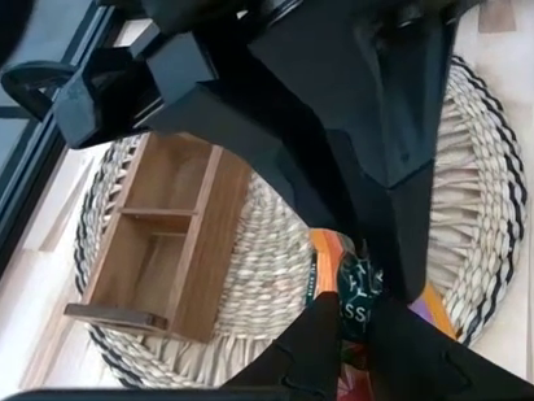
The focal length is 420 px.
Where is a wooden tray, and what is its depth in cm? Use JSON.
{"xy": [160, 271], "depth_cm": 33.3}
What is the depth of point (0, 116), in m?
1.974
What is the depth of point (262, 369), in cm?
6.6
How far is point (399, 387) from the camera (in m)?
0.074
